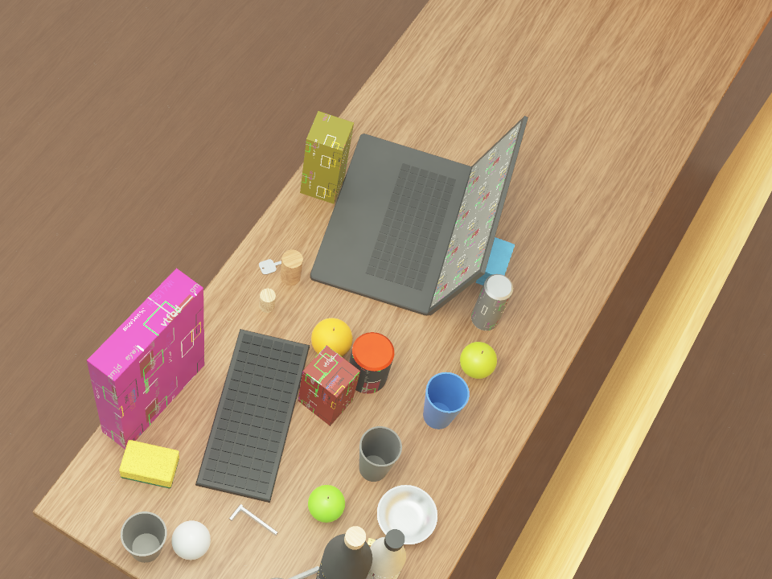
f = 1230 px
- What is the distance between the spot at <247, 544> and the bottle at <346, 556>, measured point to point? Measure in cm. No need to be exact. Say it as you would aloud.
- Twenty-nine centimetres.
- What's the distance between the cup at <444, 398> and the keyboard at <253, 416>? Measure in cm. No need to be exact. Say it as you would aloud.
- Thirty-four centimetres.
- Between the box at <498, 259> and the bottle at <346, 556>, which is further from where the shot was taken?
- The box.
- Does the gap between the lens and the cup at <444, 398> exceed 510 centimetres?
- No.
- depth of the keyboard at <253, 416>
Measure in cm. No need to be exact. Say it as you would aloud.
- Two hundred fifteen centimetres.
